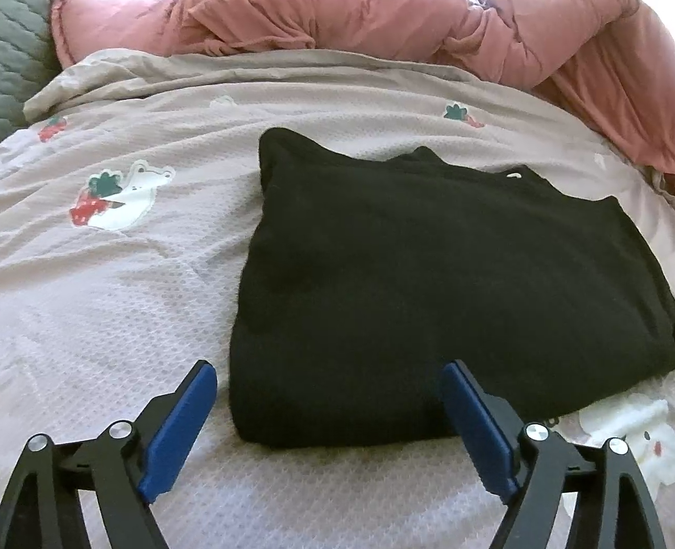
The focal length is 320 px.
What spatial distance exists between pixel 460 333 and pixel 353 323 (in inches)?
2.09

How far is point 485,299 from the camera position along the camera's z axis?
16.4 cm

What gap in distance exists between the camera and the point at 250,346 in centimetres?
13.8

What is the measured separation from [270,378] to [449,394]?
71 mm

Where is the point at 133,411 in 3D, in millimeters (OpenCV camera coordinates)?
(-95, 64, 119)

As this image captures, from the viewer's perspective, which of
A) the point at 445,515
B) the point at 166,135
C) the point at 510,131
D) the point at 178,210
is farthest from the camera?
the point at 510,131

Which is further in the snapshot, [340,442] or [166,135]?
[166,135]

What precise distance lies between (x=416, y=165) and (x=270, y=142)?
0.126m

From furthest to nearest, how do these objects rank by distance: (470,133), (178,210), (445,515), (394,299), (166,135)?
(470,133) → (166,135) → (178,210) → (394,299) → (445,515)

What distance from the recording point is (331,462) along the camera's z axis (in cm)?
12.0

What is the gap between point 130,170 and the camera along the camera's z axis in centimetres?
24.1

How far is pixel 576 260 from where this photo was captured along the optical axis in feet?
0.685

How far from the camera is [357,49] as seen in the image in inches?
16.14

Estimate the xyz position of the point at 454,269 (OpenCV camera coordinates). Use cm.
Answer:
(6.7, -0.3, 17.9)

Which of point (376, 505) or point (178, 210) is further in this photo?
point (178, 210)

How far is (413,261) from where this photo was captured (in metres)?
0.179

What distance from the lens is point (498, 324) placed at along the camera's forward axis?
0.501ft

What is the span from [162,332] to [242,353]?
5.7 centimetres

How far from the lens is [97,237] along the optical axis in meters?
0.192

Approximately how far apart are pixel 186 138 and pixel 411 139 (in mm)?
231

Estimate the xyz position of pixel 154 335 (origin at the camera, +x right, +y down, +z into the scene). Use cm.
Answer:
(-9.9, 3.3, 15.2)

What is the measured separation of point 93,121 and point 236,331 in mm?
401
